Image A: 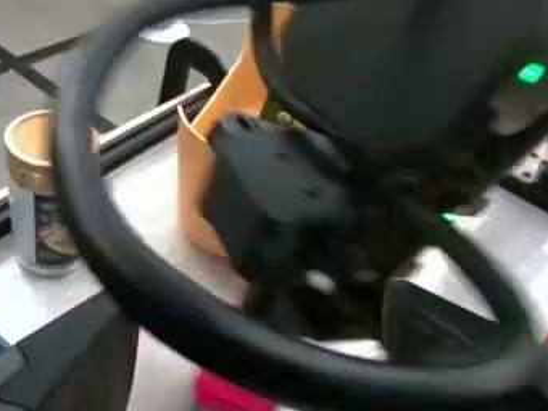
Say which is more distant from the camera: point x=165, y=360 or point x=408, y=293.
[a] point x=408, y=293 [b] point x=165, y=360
[b] point x=165, y=360
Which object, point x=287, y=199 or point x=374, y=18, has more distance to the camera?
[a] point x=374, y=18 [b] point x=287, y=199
[b] point x=287, y=199
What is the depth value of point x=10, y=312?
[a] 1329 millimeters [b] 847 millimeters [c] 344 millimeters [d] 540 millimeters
[c] 344 millimeters
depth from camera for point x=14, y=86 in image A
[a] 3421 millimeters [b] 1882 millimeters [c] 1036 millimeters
[b] 1882 millimeters
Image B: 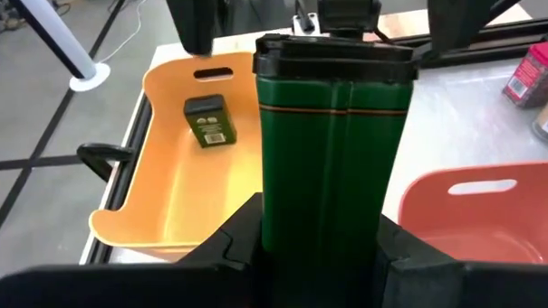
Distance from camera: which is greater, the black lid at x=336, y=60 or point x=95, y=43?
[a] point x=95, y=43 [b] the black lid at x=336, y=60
[a] point x=95, y=43
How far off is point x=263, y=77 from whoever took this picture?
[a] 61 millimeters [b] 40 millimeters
[a] 61 millimeters
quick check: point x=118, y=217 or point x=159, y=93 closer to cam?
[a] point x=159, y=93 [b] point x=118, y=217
[b] point x=118, y=217
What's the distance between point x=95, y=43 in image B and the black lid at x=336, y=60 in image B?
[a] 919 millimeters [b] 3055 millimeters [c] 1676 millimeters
[b] 3055 millimeters
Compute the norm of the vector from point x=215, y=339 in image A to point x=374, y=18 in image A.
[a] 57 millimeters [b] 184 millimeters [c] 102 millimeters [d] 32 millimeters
[c] 102 millimeters
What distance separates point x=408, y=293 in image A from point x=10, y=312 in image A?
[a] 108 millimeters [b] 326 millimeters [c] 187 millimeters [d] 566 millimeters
[b] 326 millimeters
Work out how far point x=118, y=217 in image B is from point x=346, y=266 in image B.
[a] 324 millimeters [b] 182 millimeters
[a] 324 millimeters
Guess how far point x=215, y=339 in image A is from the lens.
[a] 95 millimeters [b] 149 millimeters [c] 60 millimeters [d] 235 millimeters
[c] 60 millimeters
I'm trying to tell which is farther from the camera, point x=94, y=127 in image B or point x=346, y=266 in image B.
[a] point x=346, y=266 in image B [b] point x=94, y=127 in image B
[b] point x=94, y=127 in image B
